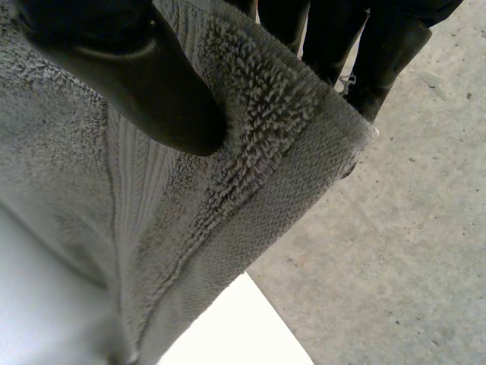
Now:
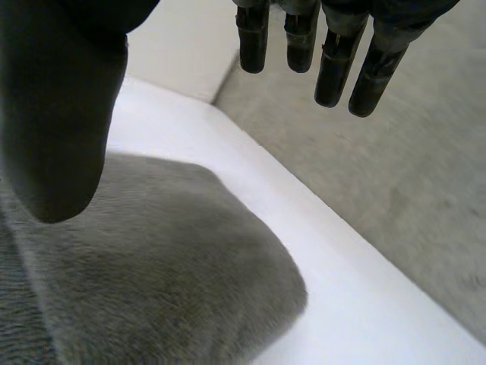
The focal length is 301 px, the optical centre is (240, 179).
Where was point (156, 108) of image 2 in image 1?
out of view
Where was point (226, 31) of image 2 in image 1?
out of view
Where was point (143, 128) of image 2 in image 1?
out of view
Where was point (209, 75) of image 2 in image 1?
out of view
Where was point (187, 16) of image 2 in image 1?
out of view
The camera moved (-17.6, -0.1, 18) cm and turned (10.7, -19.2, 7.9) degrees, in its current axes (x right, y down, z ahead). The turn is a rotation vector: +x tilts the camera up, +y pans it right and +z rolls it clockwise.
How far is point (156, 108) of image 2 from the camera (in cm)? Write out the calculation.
Same point in image 1: out of view, so can't triangulate
Depth ≈ 63.2 cm
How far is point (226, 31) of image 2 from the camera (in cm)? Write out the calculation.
Same point in image 1: out of view, so can't triangulate
Depth ≈ 80.1 cm
